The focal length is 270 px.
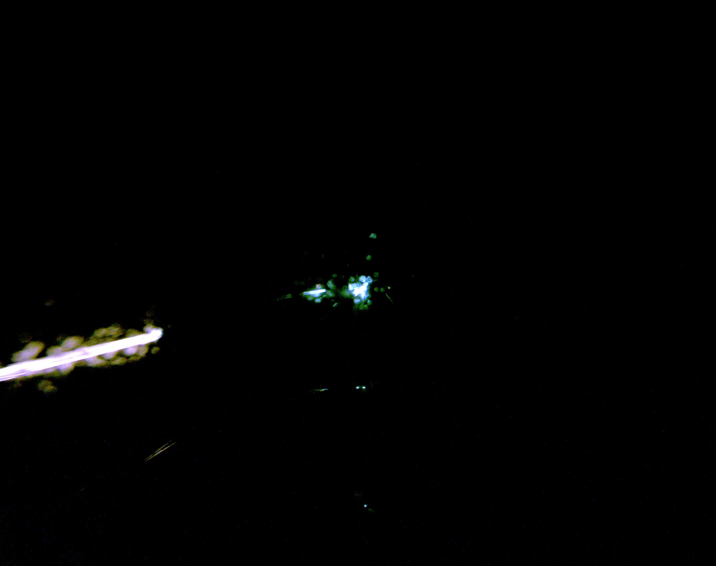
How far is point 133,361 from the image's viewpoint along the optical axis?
4253 millimetres

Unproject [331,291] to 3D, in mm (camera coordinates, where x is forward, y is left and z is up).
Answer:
(34006, 4028, -1334)

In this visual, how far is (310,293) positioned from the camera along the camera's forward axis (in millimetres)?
33566

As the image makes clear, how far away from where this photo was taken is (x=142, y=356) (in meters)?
4.22

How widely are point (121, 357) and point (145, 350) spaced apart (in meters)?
0.33

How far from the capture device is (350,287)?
6179cm

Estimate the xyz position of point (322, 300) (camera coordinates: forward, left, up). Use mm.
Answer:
(33797, 5106, -2341)

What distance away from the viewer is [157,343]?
4335mm

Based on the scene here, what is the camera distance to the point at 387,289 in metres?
43.2

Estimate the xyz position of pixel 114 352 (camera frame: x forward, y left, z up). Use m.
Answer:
(4.15, 3.86, -1.08)

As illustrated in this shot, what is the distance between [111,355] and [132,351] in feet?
0.91

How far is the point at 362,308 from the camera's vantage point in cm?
1564

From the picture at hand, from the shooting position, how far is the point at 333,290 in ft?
112

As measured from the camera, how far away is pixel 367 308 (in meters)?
15.9
